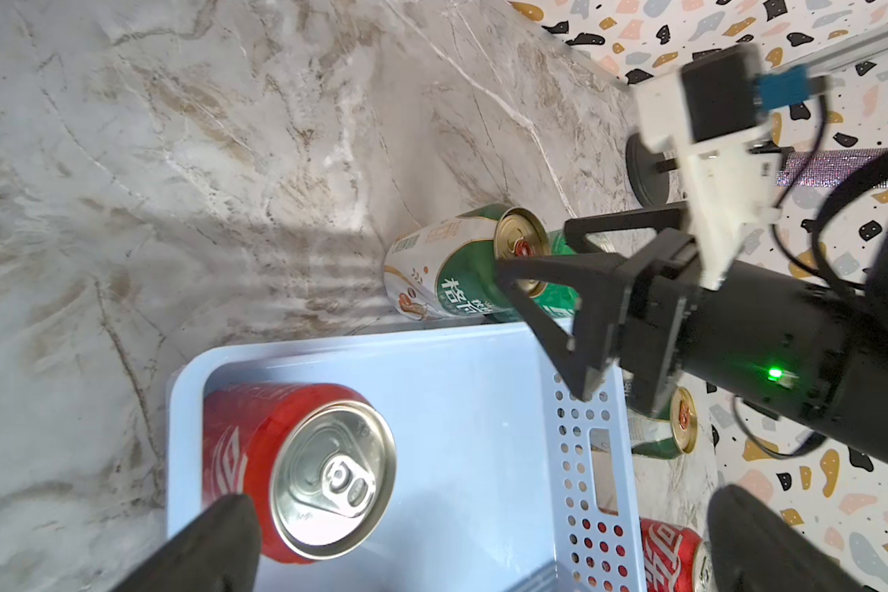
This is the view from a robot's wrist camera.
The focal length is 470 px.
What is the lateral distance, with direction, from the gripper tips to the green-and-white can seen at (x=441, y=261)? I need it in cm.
left 2.5 centimeters
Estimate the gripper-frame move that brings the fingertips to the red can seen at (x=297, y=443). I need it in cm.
left 7.0 centimeters, down 5.4 centimeters, forward 6.5 centimeters
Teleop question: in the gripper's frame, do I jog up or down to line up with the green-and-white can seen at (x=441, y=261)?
down
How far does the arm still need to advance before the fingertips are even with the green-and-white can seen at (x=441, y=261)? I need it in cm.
19.7 centimeters
